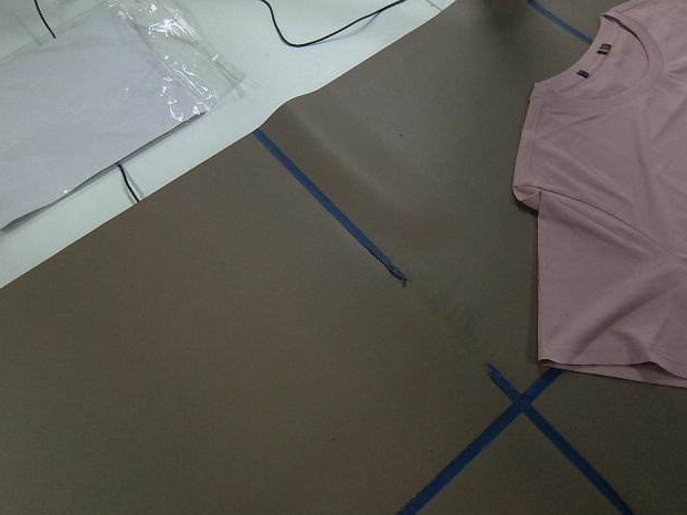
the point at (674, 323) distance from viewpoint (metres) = 0.467
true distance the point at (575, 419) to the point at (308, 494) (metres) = 0.230
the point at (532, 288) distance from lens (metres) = 0.488
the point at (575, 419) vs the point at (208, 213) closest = point at (575, 419)
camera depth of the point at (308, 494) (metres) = 0.412
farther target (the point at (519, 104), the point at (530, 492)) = point at (519, 104)
